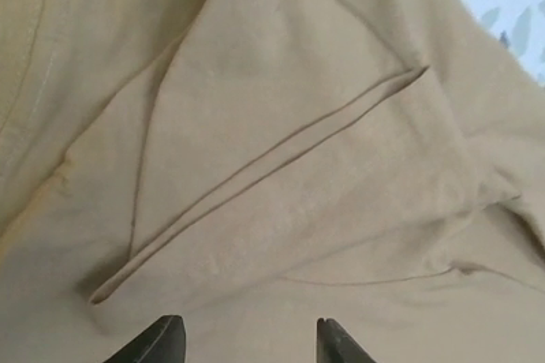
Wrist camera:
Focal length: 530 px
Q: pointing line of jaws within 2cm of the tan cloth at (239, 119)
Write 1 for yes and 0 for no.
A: 1
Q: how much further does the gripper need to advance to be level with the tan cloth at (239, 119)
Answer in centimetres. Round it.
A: 10cm
